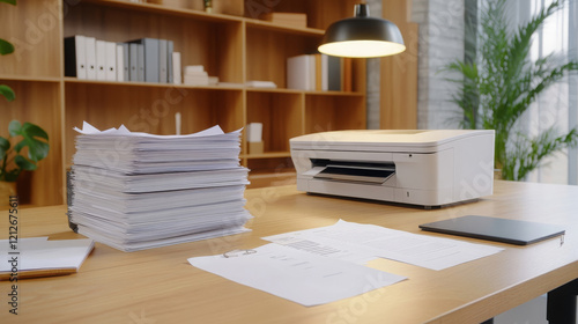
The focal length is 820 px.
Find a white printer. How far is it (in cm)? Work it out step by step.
Location: (397, 164)
Edges: (293, 160), (491, 167)
Size in the image = √((491 - 293)² + (167 - 160)²) = 198 px
True size ≈ 40.2 cm
Distance from the camera = focal length · true size / size in the image = 820 · 40.2 / 198 = 166.5 cm
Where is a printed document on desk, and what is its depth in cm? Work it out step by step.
Location: (385, 245)
Edges: (265, 238), (501, 250)
Size in the image = √((501 - 265)² + (250 - 238)²) = 236 px
True size ≈ 35.7 cm
Distance from the camera = focal length · true size / size in the image = 820 · 35.7 / 236 = 124.0 cm
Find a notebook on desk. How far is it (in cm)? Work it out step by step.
Location: (496, 229)
Edges: (420, 225), (563, 234)
Size in the image = √((563 - 420)² + (234 - 225)²) = 143 px
True size ≈ 23.0 cm
Distance from the camera = focal length · true size / size in the image = 820 · 23.0 / 143 = 131.9 cm
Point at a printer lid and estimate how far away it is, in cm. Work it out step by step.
Location: (385, 139)
Edges: (290, 144), (491, 134)
Size in the image = √((491 - 290)² + (144 - 134)²) = 201 px
True size ≈ 41.6 cm
Distance from the camera = focal length · true size / size in the image = 820 · 41.6 / 201 = 169.7 cm
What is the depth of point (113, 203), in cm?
123.3
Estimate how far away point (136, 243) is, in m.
1.22
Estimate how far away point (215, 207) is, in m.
1.29
